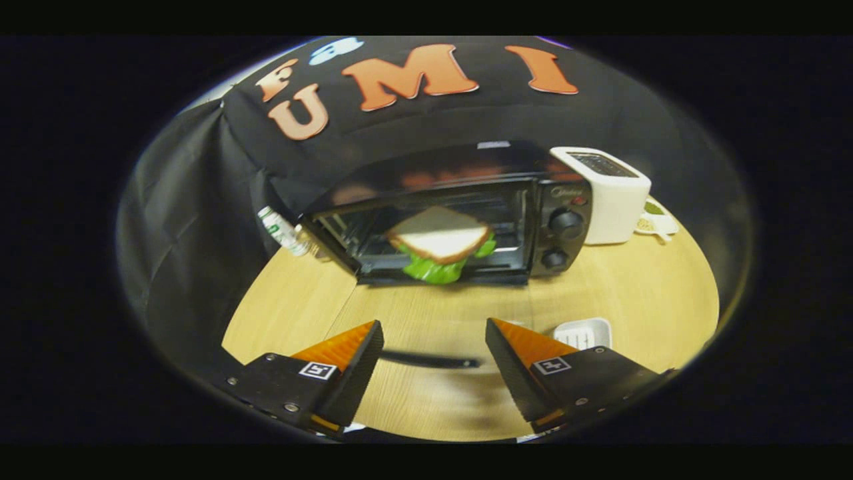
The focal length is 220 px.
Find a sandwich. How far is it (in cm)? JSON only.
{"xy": [436, 242], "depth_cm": 28.4}
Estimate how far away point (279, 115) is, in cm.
54.0
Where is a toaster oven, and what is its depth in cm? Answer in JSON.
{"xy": [502, 182], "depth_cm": 18.5}
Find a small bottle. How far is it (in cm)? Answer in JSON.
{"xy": [276, 225], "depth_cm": 48.1}
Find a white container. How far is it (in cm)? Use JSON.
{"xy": [611, 211], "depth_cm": 22.5}
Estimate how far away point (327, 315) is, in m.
0.365
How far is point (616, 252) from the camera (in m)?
0.267
